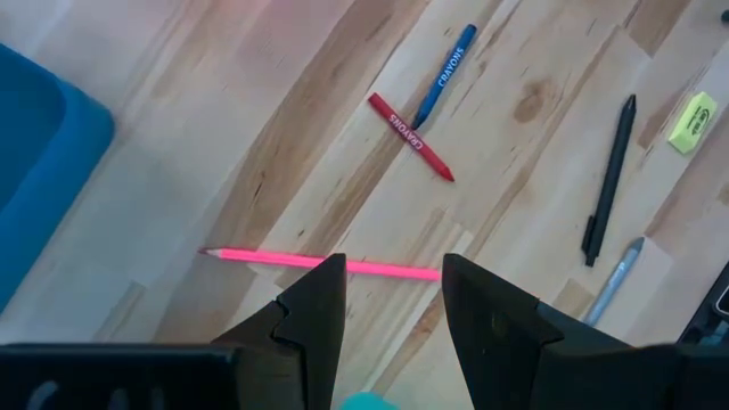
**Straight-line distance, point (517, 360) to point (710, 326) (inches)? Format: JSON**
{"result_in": 15.9}

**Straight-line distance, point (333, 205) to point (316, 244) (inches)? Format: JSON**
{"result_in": 1.2}

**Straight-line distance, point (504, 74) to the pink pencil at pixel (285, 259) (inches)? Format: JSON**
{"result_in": 8.5}

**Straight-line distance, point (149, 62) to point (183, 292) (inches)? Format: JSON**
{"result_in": 6.1}

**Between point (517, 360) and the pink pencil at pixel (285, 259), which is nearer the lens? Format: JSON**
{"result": "point (517, 360)"}

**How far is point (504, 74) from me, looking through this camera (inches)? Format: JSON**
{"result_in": 11.2}

